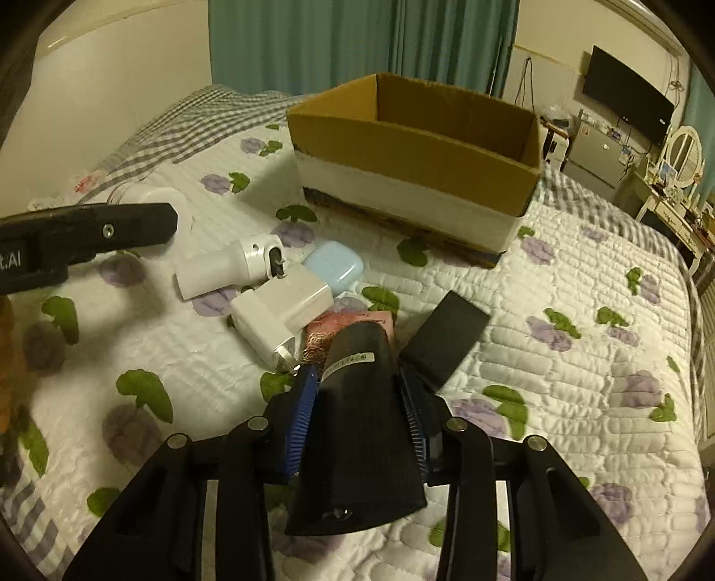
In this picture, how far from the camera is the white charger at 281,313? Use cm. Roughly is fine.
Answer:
Roughly 20 cm.
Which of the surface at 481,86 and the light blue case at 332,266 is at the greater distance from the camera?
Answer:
The surface at 481,86 is more distant.
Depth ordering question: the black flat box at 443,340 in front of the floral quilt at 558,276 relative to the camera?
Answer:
Yes.
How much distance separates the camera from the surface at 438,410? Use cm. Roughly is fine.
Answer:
I'd estimate 8 cm.
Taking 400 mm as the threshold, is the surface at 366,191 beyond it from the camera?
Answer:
No.
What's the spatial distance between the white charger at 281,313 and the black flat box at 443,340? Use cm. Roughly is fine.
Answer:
Approximately 12 cm.
